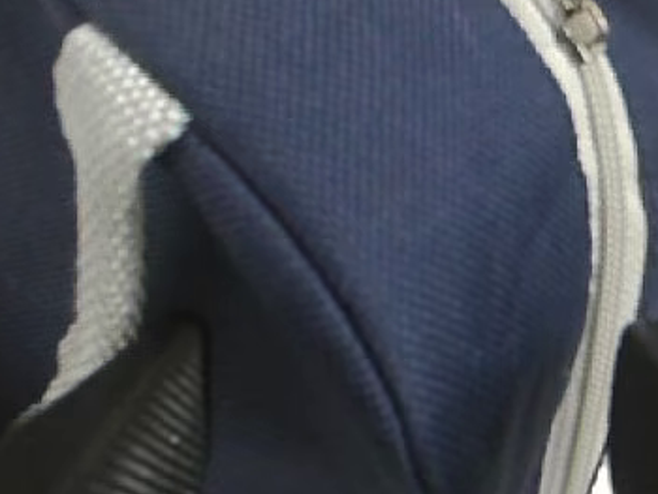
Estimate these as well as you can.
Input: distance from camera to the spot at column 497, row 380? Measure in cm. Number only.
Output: 11.1
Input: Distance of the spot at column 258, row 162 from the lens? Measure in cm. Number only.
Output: 10.1
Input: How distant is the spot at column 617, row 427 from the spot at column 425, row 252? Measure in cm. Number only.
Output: 3.6
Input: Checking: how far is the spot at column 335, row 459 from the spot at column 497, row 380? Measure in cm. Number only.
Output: 2.1
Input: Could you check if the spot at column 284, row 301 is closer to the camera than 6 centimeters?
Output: nope
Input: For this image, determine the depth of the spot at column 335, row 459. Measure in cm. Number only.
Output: 11.3
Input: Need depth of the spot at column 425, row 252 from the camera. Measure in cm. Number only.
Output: 10.5
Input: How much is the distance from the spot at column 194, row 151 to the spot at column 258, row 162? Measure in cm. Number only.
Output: 0.7
